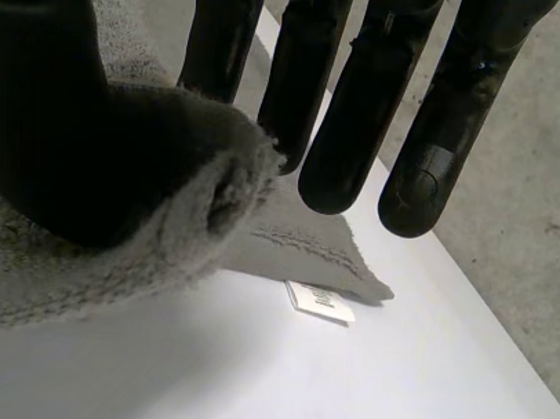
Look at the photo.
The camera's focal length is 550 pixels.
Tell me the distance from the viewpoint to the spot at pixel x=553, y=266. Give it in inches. Roughly 24.1 inches from the viewpoint.
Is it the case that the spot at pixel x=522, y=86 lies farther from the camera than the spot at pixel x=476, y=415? Yep
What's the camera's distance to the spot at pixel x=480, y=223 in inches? Close to 25.1 inches.
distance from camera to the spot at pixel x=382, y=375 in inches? The depth is 10.3 inches.
